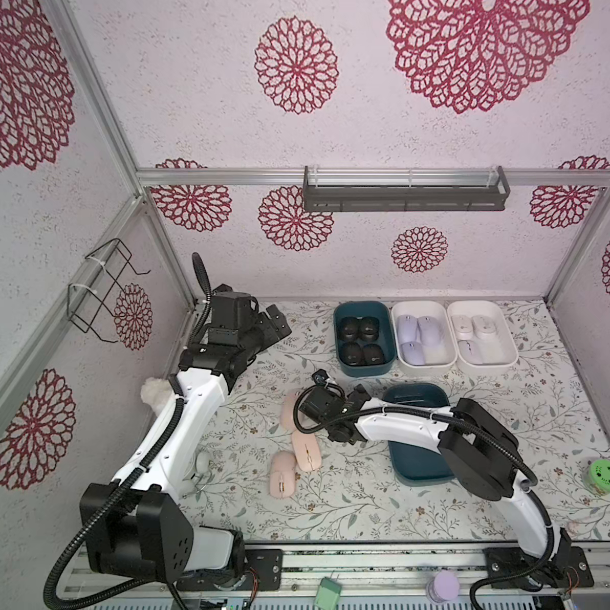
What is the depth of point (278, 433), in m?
0.95
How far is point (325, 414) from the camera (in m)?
0.73
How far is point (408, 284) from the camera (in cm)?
125.0
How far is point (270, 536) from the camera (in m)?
0.80
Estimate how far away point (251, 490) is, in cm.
86.0
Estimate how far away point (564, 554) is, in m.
0.65
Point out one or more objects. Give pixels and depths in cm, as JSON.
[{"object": "large purple mouse bottom", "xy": [431, 329], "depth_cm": 112.1}, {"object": "black mouse", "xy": [346, 327], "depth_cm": 113.0}, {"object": "green round toy", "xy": [604, 476], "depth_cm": 83.0}, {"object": "purple round cap", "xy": [442, 587], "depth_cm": 65.8}, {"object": "green connector block", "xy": [329, 590], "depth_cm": 71.1}]
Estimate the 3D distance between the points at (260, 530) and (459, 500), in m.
0.43
